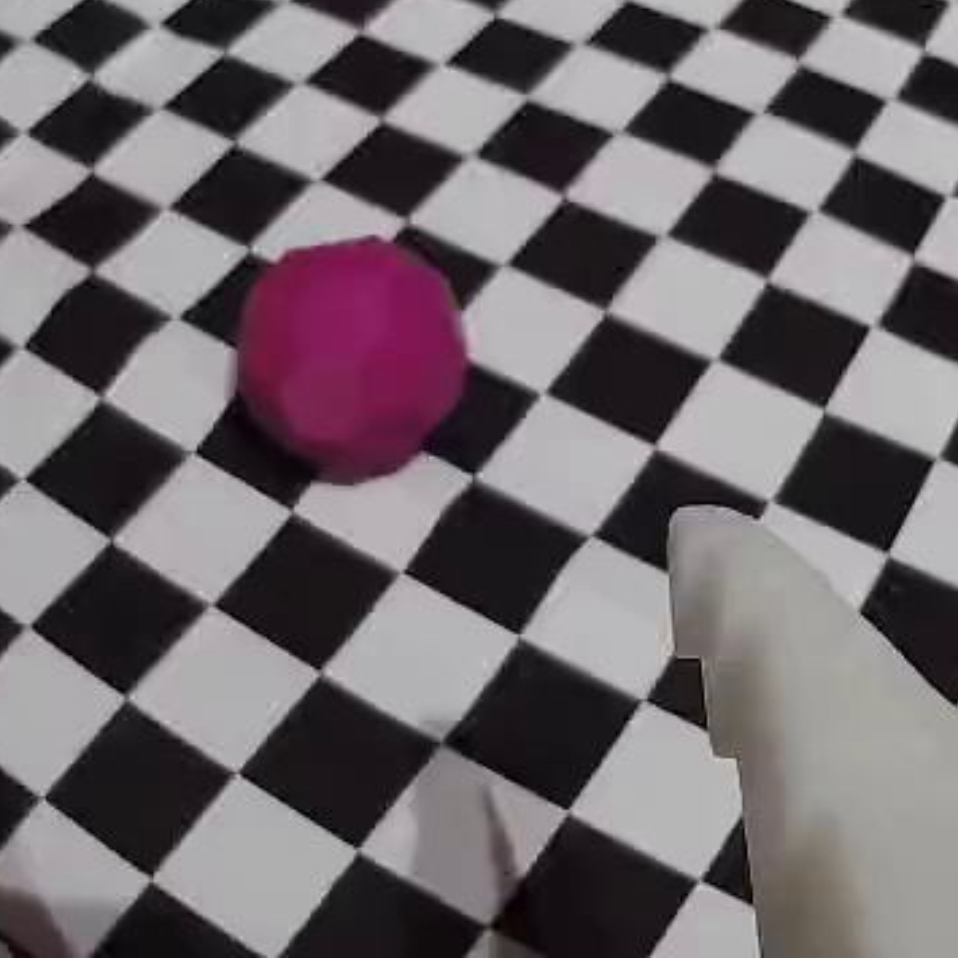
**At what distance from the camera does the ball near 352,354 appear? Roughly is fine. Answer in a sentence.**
Looking through the camera, the ball near 352,354 is about 20 cm away.

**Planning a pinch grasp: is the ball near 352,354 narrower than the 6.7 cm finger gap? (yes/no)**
yes

